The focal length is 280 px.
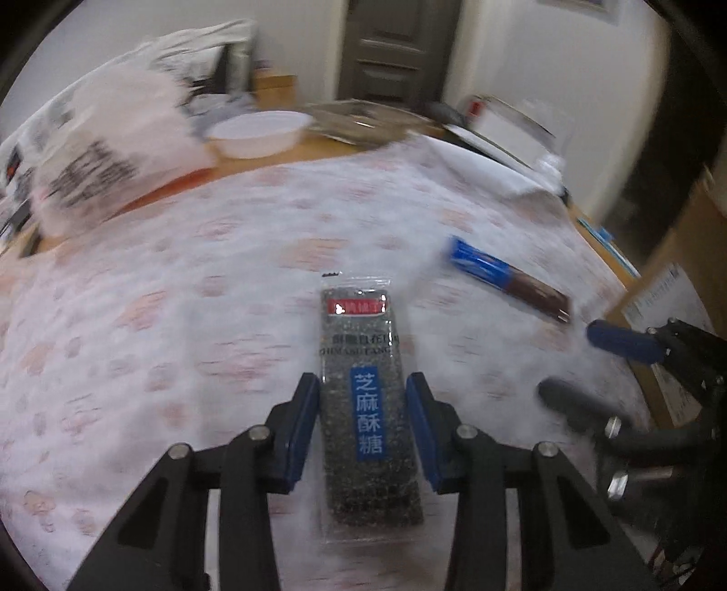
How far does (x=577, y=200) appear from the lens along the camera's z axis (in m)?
1.166

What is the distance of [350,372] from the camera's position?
0.129m

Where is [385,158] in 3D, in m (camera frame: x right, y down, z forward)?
(0.028, -0.188, 0.315)

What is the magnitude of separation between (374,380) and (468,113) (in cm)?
212.8

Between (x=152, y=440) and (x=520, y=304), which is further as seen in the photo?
(x=520, y=304)

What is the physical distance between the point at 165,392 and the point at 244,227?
0.472 feet

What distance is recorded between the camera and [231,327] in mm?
151

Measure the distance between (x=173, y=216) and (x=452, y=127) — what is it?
35.7 centimetres

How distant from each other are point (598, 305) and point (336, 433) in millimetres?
272

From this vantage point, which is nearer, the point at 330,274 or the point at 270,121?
the point at 330,274

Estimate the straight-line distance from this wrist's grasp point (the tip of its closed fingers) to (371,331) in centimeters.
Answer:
2.8

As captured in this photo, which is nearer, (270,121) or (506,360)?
(506,360)

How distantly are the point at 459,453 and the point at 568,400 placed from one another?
73 mm

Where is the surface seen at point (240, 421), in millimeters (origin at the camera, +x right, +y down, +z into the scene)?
(-60, 55, 119)

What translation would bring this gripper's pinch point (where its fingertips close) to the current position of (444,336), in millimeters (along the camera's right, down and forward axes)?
(50, -17, 35)

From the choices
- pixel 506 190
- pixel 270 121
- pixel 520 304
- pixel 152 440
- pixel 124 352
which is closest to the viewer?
pixel 152 440

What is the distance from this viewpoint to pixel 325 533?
0.291ft

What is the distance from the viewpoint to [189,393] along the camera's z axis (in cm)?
12.2

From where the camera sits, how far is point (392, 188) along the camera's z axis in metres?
0.269

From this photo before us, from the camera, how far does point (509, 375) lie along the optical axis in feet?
0.500

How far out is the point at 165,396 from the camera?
0.118 meters

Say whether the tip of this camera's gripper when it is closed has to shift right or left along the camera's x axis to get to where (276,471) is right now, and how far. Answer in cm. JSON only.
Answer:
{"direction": "left", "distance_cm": 2.4}

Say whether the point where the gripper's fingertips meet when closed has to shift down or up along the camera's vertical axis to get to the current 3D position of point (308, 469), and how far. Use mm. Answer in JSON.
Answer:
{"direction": "down", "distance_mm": 39}

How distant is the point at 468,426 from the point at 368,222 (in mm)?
186

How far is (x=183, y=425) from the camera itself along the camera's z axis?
111mm

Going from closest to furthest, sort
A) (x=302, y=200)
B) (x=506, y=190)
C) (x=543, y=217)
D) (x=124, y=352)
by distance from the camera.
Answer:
(x=124, y=352) < (x=302, y=200) < (x=506, y=190) < (x=543, y=217)

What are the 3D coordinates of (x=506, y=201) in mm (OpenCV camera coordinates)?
(180, -133, 296)
